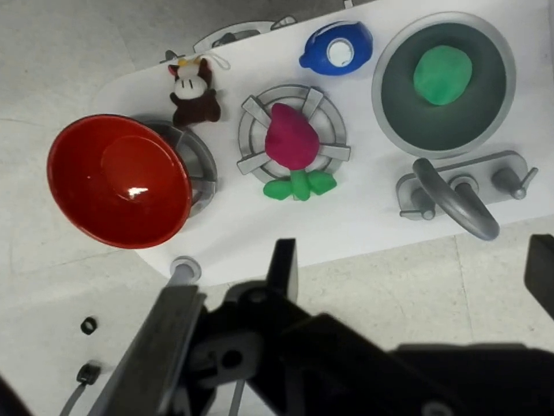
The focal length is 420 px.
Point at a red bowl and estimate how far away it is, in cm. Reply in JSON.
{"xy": [113, 190], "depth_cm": 54.6}
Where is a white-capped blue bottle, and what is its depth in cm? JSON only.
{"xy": [321, 49], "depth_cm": 40.1}
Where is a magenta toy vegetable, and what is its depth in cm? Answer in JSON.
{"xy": [291, 138], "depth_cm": 46.2}
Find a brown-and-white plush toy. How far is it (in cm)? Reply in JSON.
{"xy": [197, 110], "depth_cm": 49.5}
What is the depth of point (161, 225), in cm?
52.3
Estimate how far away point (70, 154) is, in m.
0.50
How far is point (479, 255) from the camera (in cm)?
111.3
